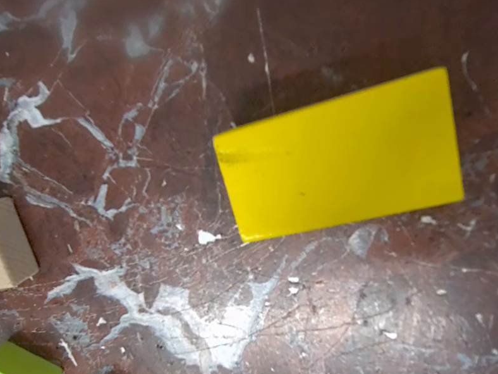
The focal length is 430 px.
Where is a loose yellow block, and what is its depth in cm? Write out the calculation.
Pixel: (340, 155)
Edge pixels: (228, 195), (455, 132)
Span in pixels = sqrt((455 - 228)^2 + (195 - 132)^2) = 236 px
Real span: about 6.0 cm
Depth = focal length * real span / span in pixels = 430 * 6.0 / 236 = 10.9 cm
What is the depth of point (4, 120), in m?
0.150
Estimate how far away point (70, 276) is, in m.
0.167
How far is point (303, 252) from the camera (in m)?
0.138
